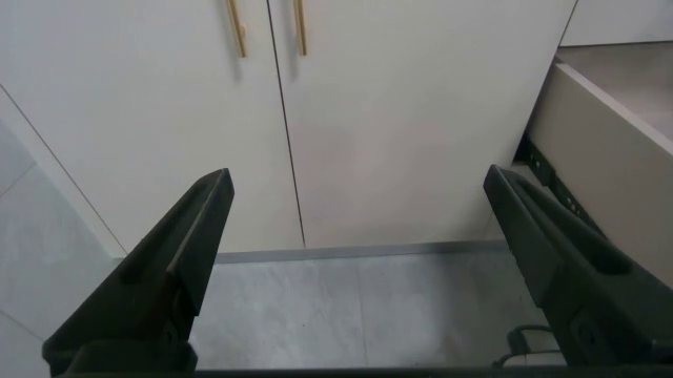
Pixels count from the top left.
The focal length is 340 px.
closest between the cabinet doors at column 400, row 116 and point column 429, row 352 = the cabinet doors at column 400, row 116
